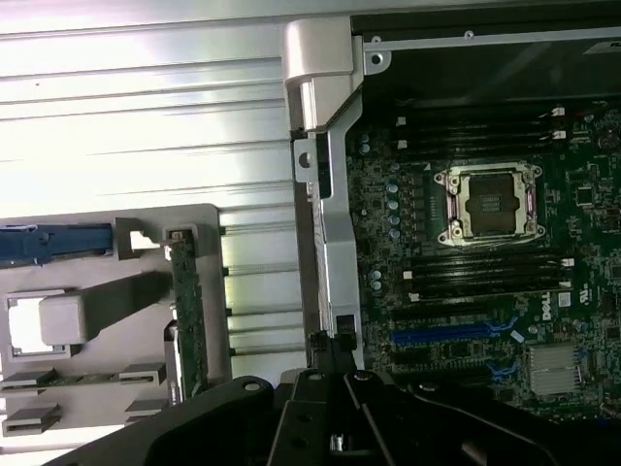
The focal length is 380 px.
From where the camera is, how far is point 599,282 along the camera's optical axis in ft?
1.181

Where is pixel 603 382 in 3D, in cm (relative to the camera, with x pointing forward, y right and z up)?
(36.3, 28.2, -14.0)

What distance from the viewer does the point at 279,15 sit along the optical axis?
1.180 feet

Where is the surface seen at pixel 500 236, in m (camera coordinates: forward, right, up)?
(0.353, 0.177, 0.001)

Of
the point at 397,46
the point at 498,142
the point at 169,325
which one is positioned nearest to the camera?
the point at 397,46

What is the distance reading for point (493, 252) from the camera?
1.163 ft

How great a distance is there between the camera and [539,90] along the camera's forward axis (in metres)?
0.325

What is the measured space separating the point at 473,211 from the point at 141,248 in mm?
314

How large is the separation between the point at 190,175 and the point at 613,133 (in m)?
0.400

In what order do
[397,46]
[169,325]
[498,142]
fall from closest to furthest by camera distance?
1. [397,46]
2. [169,325]
3. [498,142]

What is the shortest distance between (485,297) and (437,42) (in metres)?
0.243

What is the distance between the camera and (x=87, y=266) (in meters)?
0.364

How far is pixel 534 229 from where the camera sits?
0.352 meters

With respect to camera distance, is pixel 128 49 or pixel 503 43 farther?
pixel 128 49

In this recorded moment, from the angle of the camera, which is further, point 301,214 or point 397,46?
point 301,214

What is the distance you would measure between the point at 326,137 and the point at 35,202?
0.317m

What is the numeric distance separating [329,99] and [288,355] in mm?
258

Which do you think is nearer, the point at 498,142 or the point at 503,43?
the point at 503,43

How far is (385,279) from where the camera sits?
0.355 metres

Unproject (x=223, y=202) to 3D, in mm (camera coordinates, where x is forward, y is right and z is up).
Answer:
(369, -83, 34)

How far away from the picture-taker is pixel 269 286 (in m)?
0.373

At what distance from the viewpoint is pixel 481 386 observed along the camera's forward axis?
14.18 inches

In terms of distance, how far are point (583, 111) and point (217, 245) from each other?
36.6cm
